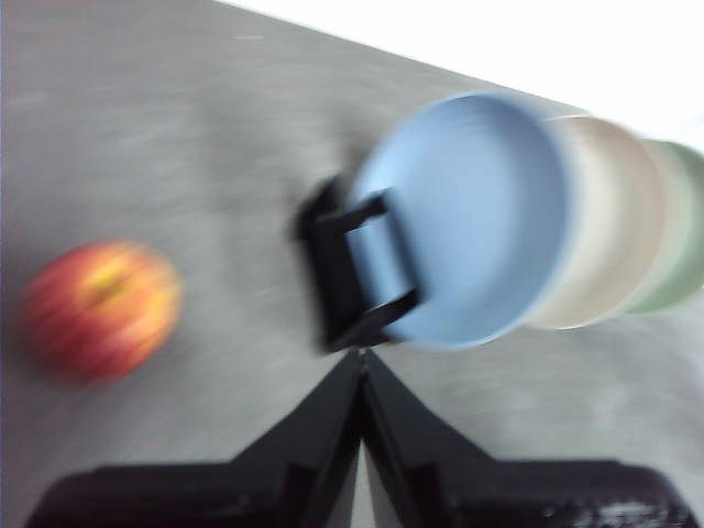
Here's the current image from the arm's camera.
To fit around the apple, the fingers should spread 7.3 cm.
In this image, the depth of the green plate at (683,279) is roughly 54.2 cm.
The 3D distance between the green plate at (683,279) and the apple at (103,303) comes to 55.7 cm.
